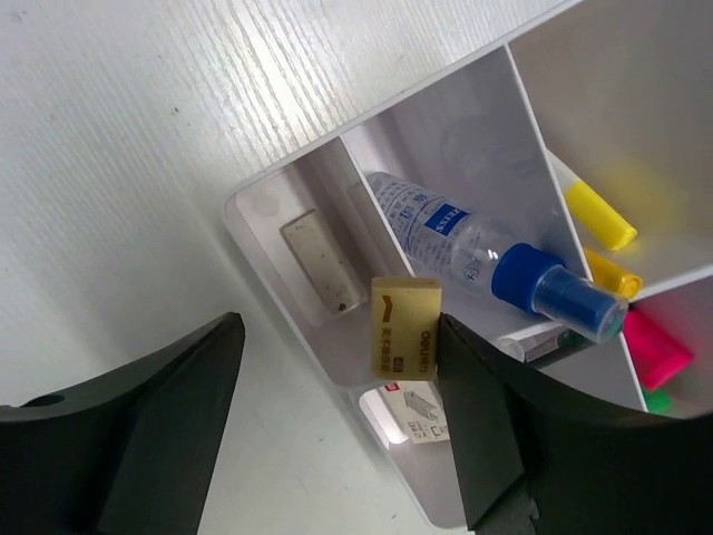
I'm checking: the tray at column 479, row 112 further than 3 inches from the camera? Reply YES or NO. YES
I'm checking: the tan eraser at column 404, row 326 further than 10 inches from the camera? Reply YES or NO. NO
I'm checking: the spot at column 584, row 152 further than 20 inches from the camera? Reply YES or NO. NO
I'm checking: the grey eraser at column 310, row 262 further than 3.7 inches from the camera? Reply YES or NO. YES
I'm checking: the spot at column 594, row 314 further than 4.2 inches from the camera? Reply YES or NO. YES
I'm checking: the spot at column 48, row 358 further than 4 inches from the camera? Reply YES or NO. YES
